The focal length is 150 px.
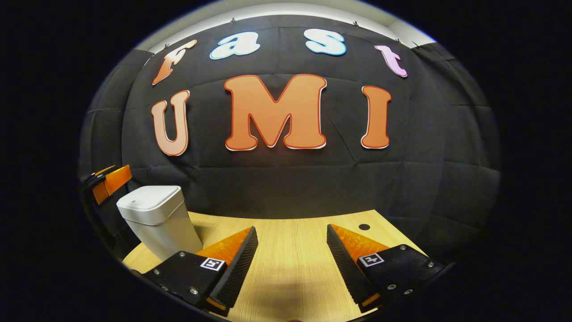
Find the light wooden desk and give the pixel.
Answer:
(295, 237)

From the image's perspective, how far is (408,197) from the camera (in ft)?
2.767

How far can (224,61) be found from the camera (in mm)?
479
